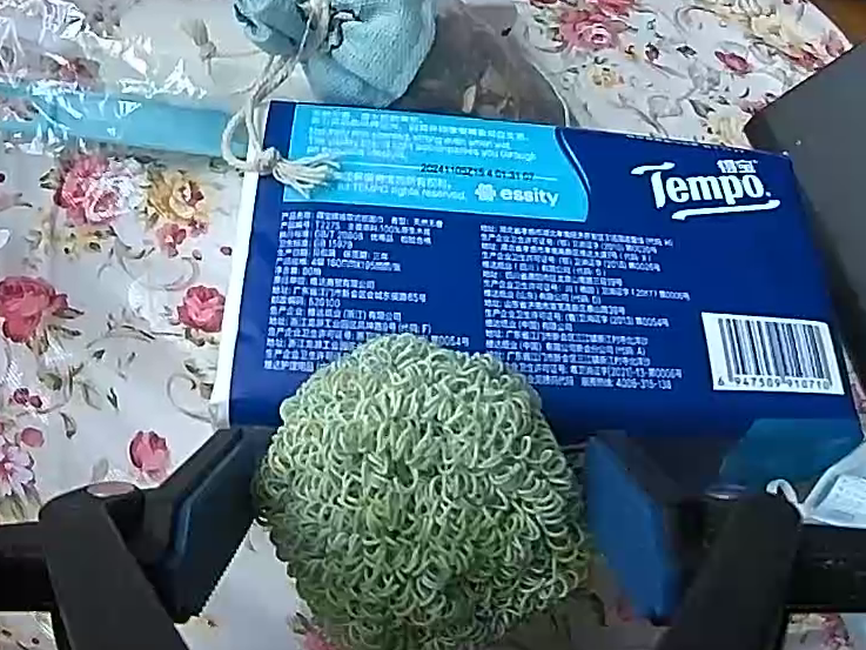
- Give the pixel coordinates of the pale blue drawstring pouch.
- (367, 32)
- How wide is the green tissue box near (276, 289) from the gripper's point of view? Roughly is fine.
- no green tissue box in view
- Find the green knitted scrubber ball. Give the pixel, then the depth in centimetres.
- (425, 498), 12 centimeters
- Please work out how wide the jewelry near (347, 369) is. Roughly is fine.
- no jewelry visible
